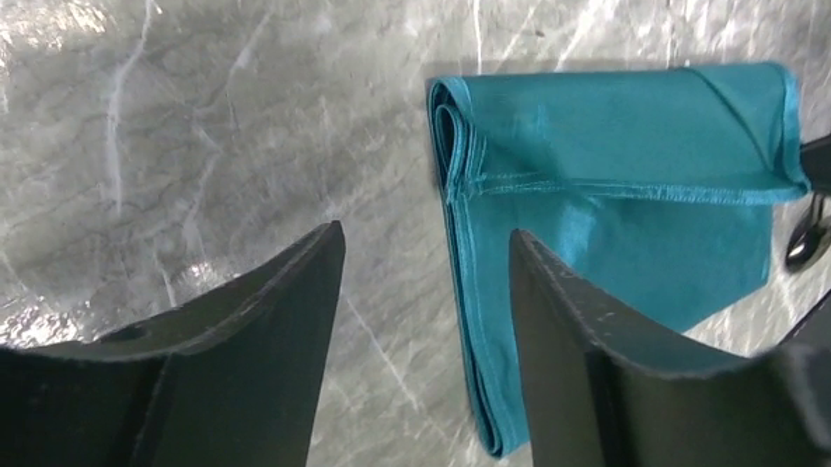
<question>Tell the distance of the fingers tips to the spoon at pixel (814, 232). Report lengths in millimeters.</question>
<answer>That's about 404 mm.</answer>
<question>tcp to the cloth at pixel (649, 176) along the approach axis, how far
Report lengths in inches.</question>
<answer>About 3.6 in along the axis.</answer>
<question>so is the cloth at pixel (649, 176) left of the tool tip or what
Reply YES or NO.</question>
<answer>NO</answer>
